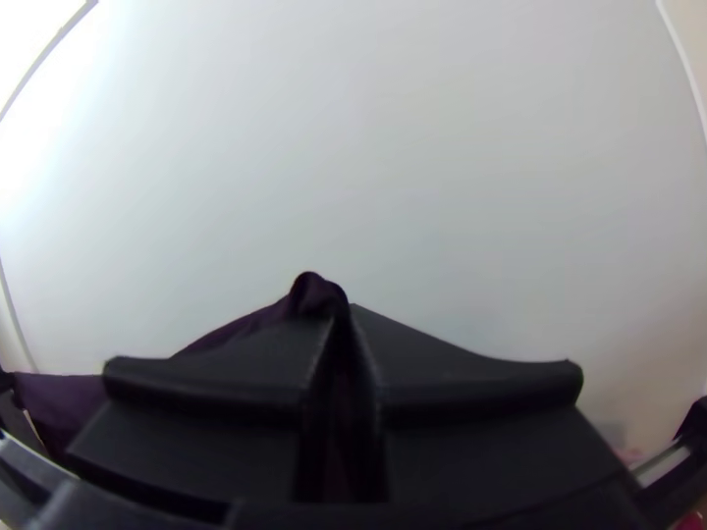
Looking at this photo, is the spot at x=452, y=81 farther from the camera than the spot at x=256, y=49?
nope
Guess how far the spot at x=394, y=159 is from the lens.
The depth of the spot at x=394, y=159 is 33.2 cm.
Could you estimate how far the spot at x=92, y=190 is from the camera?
In this image, the depth of the spot at x=92, y=190 is roughly 45.8 cm.
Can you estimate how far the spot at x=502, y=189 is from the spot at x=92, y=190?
The vector from the spot at x=92, y=190 to the spot at x=502, y=189 has a length of 63.4 cm.
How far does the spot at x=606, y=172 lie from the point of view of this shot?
The spot at x=606, y=172 appears at a camera distance of 27.5 cm.
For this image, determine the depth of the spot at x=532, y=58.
In this image, the depth of the spot at x=532, y=58 is roughly 27.5 cm.
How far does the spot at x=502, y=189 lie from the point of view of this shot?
The distance between the lens and the spot at x=502, y=189 is 30.9 cm.
